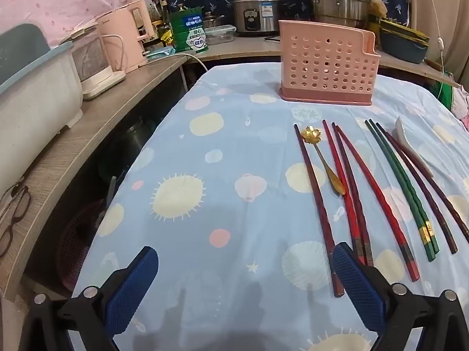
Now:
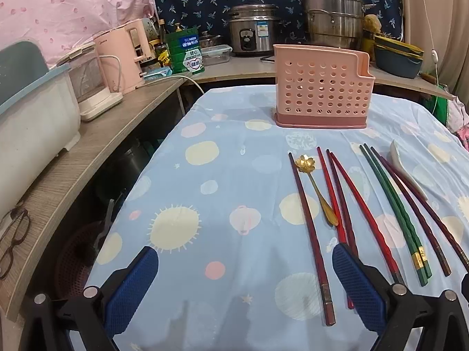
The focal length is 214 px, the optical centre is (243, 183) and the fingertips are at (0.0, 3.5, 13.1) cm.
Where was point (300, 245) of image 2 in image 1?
[307, 212]
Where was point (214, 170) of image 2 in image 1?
[219, 140]
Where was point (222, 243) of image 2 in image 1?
[227, 211]
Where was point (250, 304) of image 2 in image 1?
[256, 272]
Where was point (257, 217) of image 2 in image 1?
[263, 185]
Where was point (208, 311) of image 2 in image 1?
[213, 280]
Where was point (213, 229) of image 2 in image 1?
[218, 198]
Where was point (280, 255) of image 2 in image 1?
[287, 223]
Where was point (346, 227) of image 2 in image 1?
[353, 197]
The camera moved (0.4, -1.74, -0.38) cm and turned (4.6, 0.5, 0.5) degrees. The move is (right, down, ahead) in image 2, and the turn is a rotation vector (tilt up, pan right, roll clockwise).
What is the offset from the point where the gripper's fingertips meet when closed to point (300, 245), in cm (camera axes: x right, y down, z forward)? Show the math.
In image 1: (307, 212)
Lens distortion: too large to triangulate
Estimated depth ≈ 20.4 cm
Right of the camera ≈ 5.7 cm
Down from the camera ≈ 6.3 cm
Offset = (right, down, depth) − fingertips = (5.7, 6.3, 20.4) − (0.0, 3.5, 13.1) = (5.7, 2.8, 7.3) cm
Would closing now pinch that exact spot? no
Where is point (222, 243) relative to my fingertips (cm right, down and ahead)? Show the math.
In image 1: (227, 211)
Lens distortion: too large to triangulate
Estimated depth ≈ 21.3 cm
Right of the camera ≈ -2.1 cm
Down from the camera ≈ 6.3 cm
Offset = (right, down, depth) − fingertips = (-2.1, 6.3, 21.3) − (0.0, 3.5, 13.1) = (-2.1, 2.8, 8.2) cm
Would closing now pinch that exact spot? no
